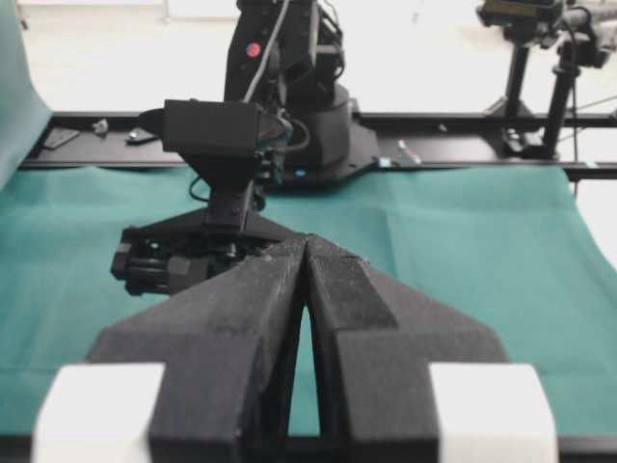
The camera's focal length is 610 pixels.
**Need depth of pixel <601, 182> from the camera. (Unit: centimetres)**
About 73cm

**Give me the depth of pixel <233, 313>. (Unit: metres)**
About 0.07m

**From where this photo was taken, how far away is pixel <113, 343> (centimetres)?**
About 6cm

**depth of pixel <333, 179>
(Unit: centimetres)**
About 66cm

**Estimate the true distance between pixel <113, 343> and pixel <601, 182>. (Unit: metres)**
About 0.77m

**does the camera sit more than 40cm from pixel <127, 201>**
Yes

